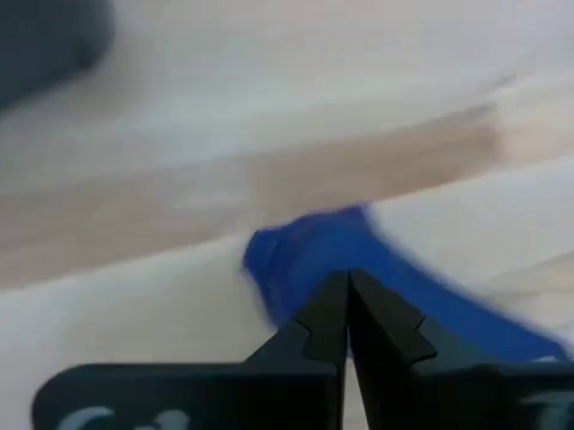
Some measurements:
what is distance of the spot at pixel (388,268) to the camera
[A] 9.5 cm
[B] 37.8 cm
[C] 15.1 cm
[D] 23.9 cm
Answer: C
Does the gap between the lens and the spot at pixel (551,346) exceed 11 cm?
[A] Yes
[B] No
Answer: A
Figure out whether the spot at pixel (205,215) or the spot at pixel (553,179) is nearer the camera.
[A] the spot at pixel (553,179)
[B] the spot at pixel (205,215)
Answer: B
